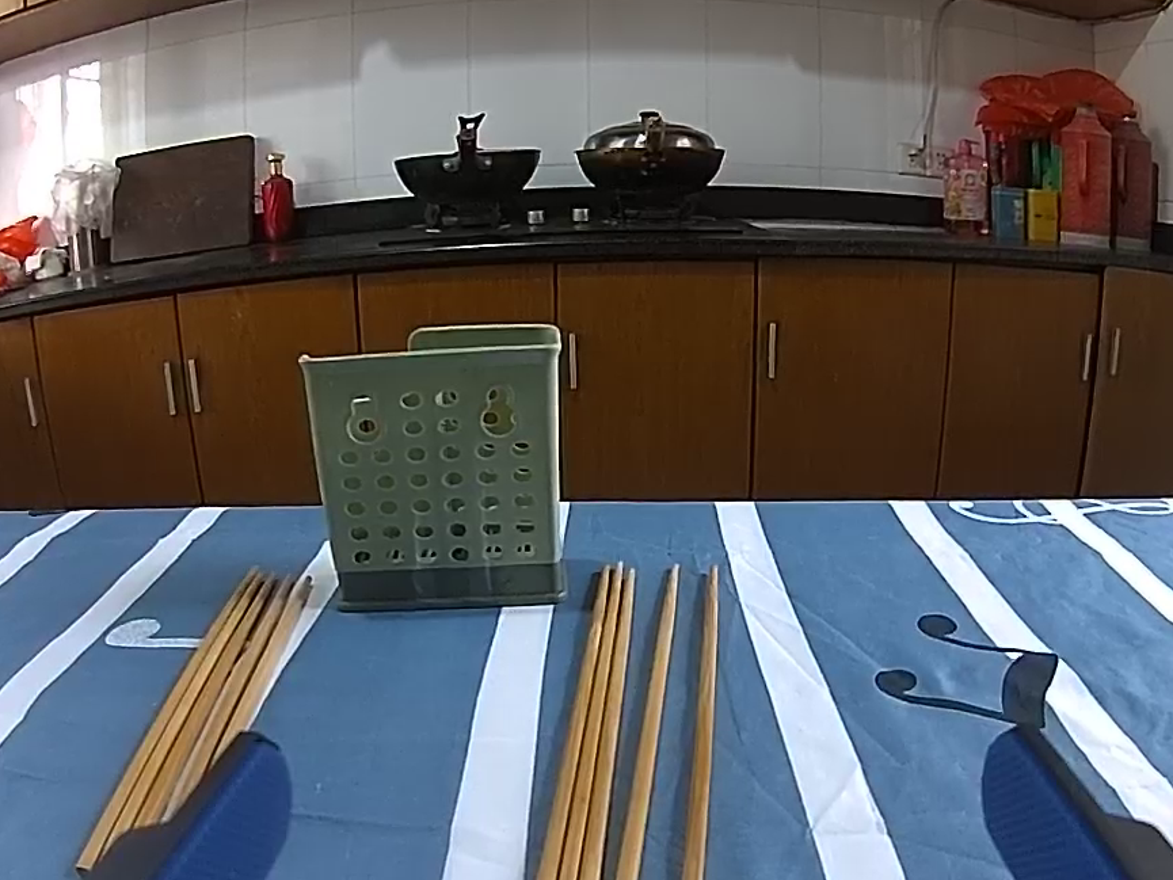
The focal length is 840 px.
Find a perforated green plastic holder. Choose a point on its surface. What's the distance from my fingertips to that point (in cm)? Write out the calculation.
Where the fingertips would meet: pixel (647, 737), depth ~ 12.9 cm
Perforated green plastic holder: pixel (437, 448), depth ~ 41.8 cm
Forward = object depth - fingertip depth = 41.8 - 12.9 = 28.9 cm
Right of the fingertips ~ -10.5 cm
Down from the fingertips ~ -6.7 cm
Straight-line distance = sqrt(forward**2 + right**2 + down**2) = sqrt(28.9**2 + (-10.5)**2 + (-6.7)**2) = 31.5 cm
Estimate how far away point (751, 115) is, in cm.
195.0
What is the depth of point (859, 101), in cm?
195.3
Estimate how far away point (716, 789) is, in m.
0.31
